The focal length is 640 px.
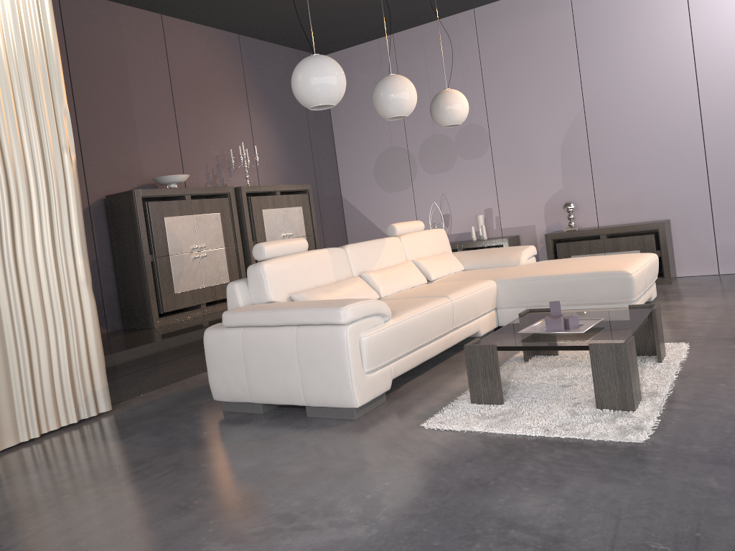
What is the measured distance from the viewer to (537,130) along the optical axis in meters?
6.53

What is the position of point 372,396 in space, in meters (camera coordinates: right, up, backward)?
(0.03, -0.71, -2.98)

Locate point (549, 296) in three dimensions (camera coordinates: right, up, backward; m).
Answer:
(1.20, -0.35, -4.18)

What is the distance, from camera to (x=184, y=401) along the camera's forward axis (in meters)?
3.69

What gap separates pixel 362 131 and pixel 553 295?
13.3ft

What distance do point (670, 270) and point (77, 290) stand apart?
4768mm

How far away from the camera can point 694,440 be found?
218cm

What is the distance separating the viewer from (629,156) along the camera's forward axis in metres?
6.09

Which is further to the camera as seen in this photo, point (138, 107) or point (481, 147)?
point (481, 147)

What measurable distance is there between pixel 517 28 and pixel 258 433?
5183mm

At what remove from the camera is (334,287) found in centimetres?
372

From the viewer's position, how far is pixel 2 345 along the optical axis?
3183 mm

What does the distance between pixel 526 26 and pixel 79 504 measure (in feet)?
19.2

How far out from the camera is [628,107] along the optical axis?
6.05 m

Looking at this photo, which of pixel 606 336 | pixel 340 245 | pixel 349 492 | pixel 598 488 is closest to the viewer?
pixel 598 488

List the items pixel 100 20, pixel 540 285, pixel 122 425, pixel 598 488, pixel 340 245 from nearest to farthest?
pixel 598 488, pixel 122 425, pixel 540 285, pixel 100 20, pixel 340 245

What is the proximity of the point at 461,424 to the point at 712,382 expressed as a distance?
1141 mm

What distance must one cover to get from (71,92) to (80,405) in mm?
2589

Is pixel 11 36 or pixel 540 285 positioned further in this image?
pixel 540 285

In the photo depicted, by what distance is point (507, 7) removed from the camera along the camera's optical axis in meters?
6.56

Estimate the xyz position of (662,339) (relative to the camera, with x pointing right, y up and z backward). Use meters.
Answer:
(1.49, -0.48, -3.21)

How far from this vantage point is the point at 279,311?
3046 millimetres

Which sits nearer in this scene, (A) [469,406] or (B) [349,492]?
(B) [349,492]
